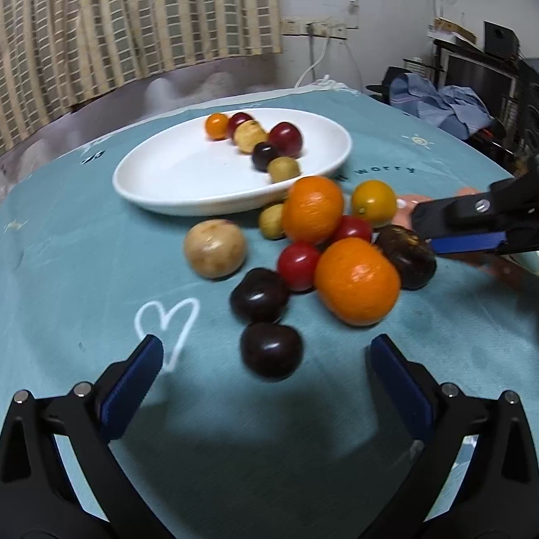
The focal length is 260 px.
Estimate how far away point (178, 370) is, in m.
0.121
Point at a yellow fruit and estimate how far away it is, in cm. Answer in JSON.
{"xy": [373, 201], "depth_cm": 16.6}
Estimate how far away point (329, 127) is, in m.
0.266
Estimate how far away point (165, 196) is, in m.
0.226
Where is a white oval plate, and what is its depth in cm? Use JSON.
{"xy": [191, 182], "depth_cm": 24.0}
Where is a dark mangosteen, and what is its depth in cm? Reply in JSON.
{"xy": [407, 255], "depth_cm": 13.3}
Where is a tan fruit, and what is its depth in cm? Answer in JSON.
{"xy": [215, 247], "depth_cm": 14.6}
